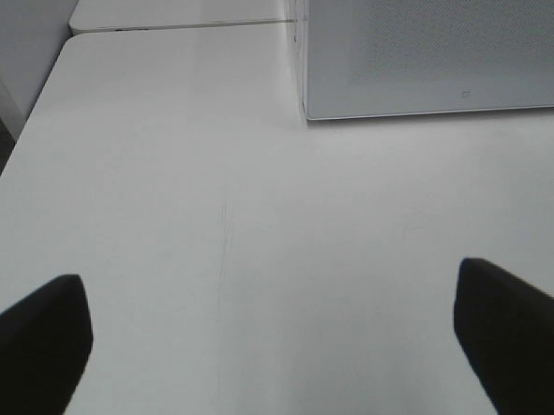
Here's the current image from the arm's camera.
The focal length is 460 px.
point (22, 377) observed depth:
3.6 in
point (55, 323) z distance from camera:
4.1 in
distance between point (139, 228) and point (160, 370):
5.8 in
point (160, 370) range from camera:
14.7 in
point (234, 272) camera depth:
16.7 in
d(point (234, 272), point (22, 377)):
13.1 in
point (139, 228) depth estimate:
18.2 in
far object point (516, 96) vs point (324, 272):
point (516, 96)
